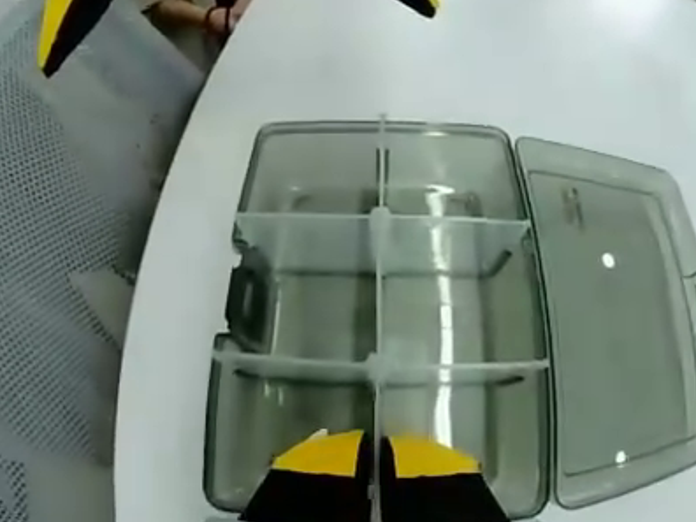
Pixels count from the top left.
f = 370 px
Operator: Please tell me the depth of the box @ (621,315) as seen from the camera.
Robot: Approximately 13.3 centimetres.
Operator: Please tell me the depth of pixel (104,97) as seen from the camera.
Robot: Approximately 19.2 centimetres.
Operator: Please tell me the depth of pixel (278,81) as seen from the camera.
Robot: Approximately 24.5 centimetres.
Operator: Please tell me the depth of pixel (99,201) as seen from the camera.
Robot: Approximately 19.5 centimetres.
Operator: Please tell me the depth of pixel (624,310) as seen from the camera.
Robot: Approximately 13.4 centimetres.
Operator: Please tell me the depth of pixel (197,366) as seen from the camera.
Robot: Approximately 16.4 centimetres.
Operator: Check whether the distance from the camera to pixel (658,276) is below 7 centimetres.
Robot: No.
